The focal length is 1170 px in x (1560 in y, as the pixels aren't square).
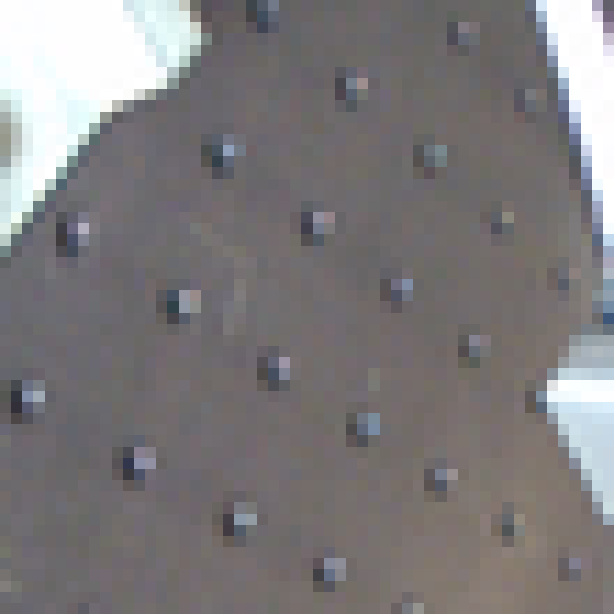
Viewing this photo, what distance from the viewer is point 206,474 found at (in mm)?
226

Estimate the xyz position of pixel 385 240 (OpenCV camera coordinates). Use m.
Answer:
(0.017, -0.011, 0.253)

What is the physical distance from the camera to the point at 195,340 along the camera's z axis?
22.5 cm

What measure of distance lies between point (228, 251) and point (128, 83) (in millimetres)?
39

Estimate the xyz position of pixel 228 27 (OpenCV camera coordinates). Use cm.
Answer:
(-1.6, -4.1, 23.0)

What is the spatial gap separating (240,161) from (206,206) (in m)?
0.010

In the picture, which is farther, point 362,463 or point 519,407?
point 519,407

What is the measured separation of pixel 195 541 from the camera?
0.736 ft

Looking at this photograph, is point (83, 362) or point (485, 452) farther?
point (485, 452)

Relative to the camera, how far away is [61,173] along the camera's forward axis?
0.209 metres

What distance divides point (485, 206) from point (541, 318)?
0.027 m

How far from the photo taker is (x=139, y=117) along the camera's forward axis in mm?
218

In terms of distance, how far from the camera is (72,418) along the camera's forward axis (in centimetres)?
21.0

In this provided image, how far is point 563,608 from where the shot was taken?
11.24 inches

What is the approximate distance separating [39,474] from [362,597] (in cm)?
7.7

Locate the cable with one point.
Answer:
[552,5]

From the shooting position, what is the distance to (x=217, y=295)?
22.8 cm

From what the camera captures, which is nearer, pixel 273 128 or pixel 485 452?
pixel 273 128
